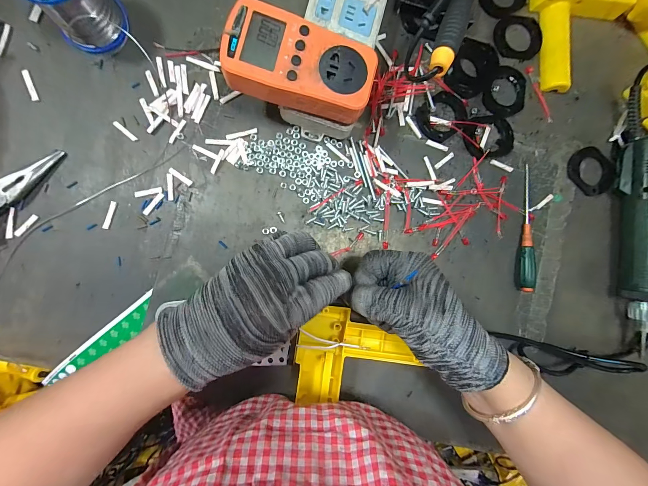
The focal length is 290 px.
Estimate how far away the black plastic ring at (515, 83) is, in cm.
33.8
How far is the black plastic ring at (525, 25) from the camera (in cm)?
34.5
